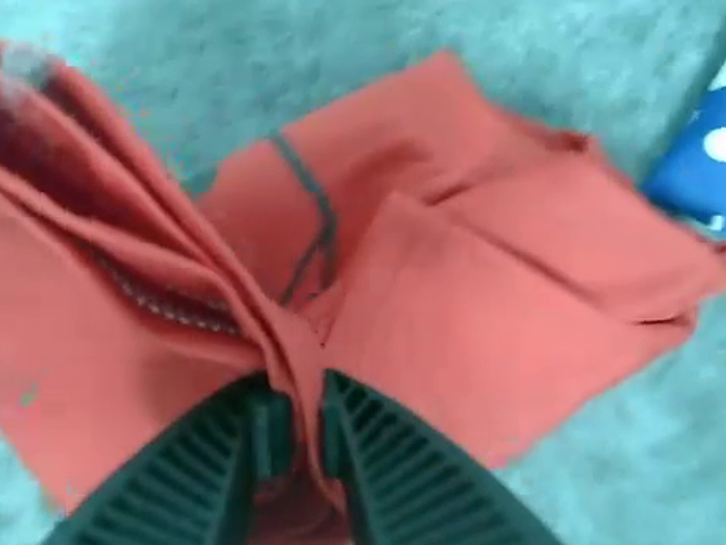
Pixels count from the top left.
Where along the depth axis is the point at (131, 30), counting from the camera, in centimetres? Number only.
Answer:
21.7
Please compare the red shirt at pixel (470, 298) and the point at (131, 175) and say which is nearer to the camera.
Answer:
point at (131, 175)
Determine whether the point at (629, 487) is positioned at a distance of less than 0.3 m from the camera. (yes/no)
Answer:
yes
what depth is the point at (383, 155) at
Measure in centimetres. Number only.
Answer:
19.0
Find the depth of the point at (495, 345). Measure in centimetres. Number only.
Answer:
18.3
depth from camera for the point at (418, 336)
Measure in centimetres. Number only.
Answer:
18.3
